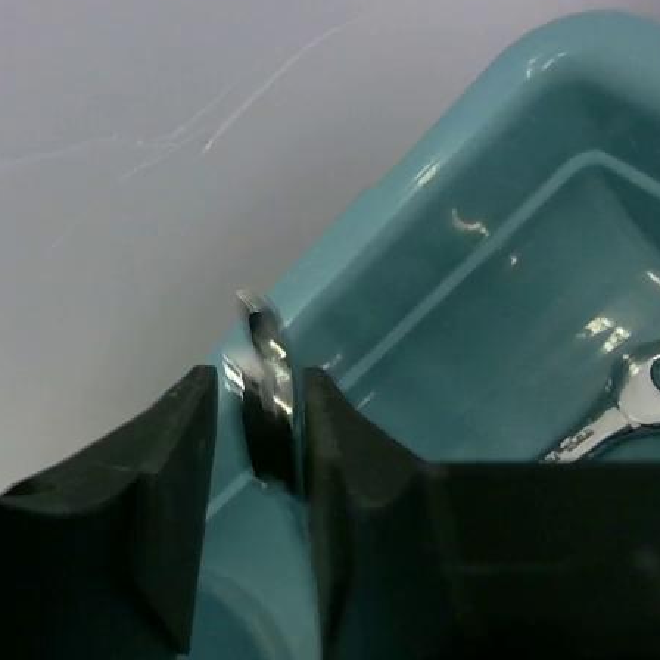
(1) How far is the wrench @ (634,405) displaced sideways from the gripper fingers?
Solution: 13.2 centimetres to the right
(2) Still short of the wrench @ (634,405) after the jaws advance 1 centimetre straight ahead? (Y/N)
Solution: Y
